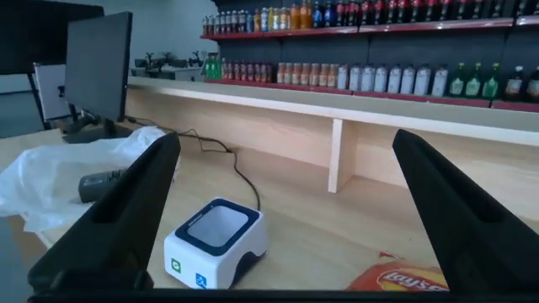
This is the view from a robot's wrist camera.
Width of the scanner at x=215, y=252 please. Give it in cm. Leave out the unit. 14
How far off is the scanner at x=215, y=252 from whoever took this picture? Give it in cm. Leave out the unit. 33
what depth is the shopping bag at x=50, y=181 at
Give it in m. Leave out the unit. 0.53
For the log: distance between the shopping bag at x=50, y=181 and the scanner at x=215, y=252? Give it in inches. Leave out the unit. 17
